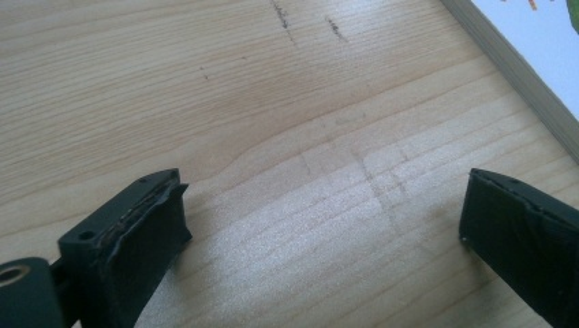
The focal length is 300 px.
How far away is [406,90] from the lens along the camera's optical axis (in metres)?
0.12

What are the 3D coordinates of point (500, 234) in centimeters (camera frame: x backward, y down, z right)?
(-7.1, 1.7, 5.1)

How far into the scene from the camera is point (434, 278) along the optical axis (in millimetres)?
92

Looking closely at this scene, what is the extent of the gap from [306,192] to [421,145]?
48 millimetres

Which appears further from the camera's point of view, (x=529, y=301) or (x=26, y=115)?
(x=26, y=115)

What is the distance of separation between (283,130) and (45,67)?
0.366 ft

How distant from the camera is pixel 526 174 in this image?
0.350 feet

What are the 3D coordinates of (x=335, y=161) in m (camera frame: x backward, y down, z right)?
(-0.110, -0.001, 0.017)

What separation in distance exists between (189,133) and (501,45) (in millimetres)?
133

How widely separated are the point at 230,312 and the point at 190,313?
0.01 metres

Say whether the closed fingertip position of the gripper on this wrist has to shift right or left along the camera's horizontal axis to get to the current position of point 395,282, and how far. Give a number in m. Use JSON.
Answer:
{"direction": "right", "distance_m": 0.023}

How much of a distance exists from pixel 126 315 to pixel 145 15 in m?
0.14

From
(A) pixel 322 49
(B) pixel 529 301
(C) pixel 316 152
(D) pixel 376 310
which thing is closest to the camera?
(B) pixel 529 301

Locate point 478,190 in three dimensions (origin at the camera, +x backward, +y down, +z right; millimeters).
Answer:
(-77, 7, 49)

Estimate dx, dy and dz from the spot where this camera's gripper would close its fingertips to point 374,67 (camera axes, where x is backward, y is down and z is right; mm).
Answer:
(-15, -49, 27)

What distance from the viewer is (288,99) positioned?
122 millimetres

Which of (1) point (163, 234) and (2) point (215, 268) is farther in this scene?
(2) point (215, 268)

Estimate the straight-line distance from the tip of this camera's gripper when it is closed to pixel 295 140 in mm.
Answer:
18

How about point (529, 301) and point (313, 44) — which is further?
point (313, 44)

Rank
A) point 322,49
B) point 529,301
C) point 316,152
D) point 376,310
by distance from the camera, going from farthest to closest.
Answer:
point 322,49 > point 316,152 > point 376,310 > point 529,301

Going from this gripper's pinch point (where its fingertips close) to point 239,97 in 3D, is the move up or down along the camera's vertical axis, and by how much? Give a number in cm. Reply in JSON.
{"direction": "up", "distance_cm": 3.5}

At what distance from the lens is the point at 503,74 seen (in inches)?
4.93

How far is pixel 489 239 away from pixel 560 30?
0.343ft

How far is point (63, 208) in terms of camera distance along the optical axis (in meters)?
0.10

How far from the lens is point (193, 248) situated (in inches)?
3.83

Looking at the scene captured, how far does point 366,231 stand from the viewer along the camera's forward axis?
0.10 meters

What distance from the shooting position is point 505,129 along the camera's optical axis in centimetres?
11.5
